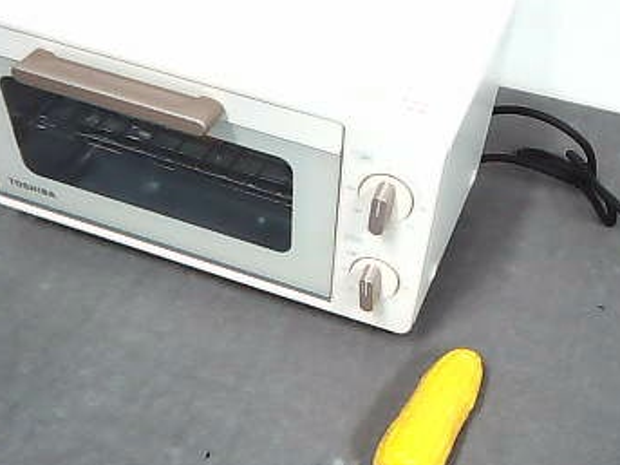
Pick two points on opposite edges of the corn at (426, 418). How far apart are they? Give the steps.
True size ≈ 4.2 cm
Opposite edges: (403, 407), (458, 435)
Size in pixels = sqrt((458 - 403)^2 + (435 - 407)^2) = 62 px
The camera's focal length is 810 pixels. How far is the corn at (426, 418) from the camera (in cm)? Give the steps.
Depth = focal length * true size / size in pixels = 810 * 4.2 / 62 = 54.9 cm
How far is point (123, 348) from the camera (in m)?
0.62
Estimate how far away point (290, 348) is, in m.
0.63
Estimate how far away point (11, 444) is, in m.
0.56
